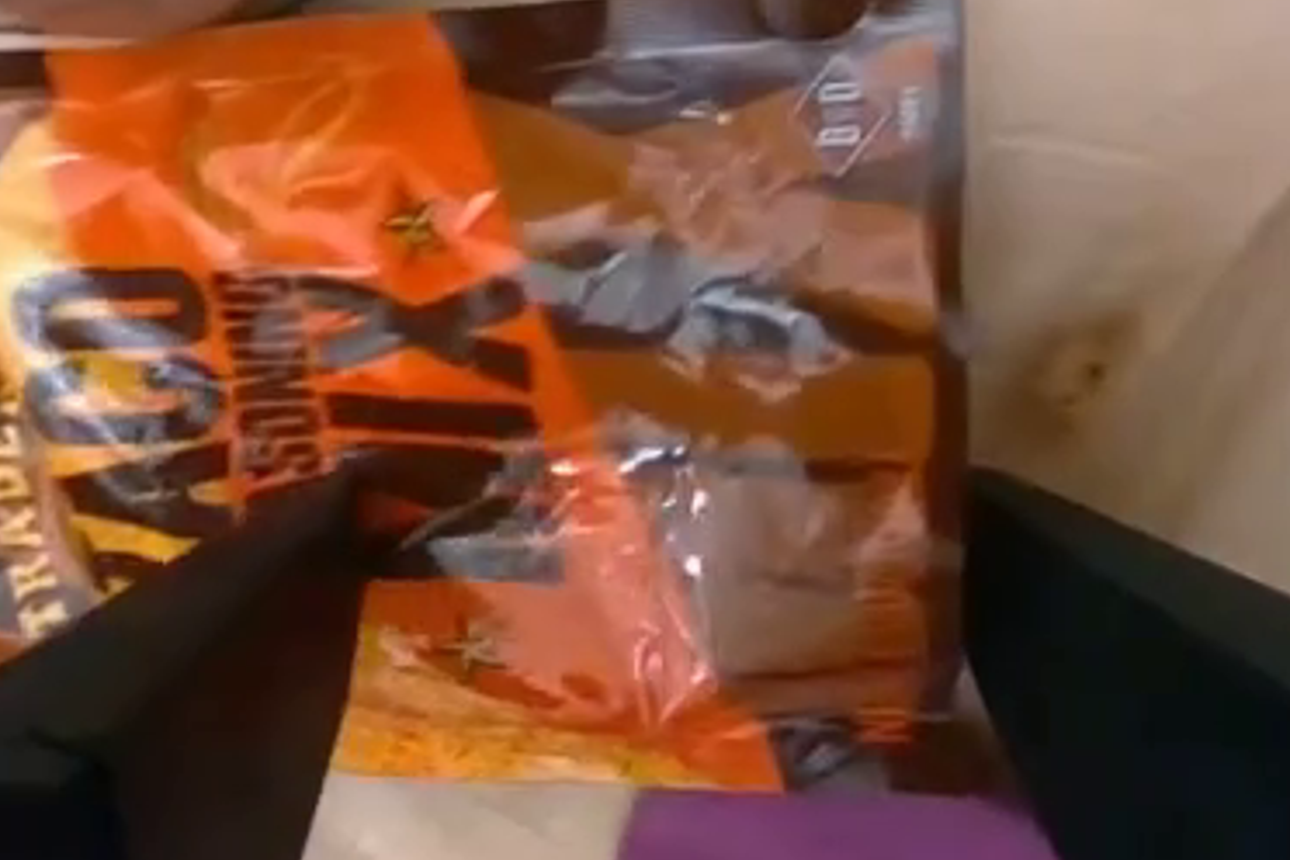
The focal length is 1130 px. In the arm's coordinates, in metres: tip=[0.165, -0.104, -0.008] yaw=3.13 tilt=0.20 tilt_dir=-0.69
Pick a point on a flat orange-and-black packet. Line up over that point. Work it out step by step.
Flat orange-and-black packet: at (421, 355)
Spot straight below the gripper: (636, 525)
Gap right in the picture ≈ -0.019 m
Gap up in the picture ≈ 0.019 m
Picture right, in the arm's axes = (cos(yaw), sin(yaw)) = (cos(3.13), sin(3.13)) = (-1.000, 0.012)
Picture up, in the arm's axes = (-sin(yaw), cos(yaw)) = (-0.012, -1.000)
Move = gap right × picture right + gap up × picture up = -0.019 × (-1.000, 0.012) + 0.019 × (-0.012, -1.000) = (0.019, -0.019) m
Goal = tip + move = (0.165, -0.104) + (0.019, -0.019) = (0.184, -0.123) m
Length of the move = √(0.019² + (-0.019)²) = 0.027 m
Lined up to begin with (within 0.02 m)? 0.027 ≥ 0.02, so no
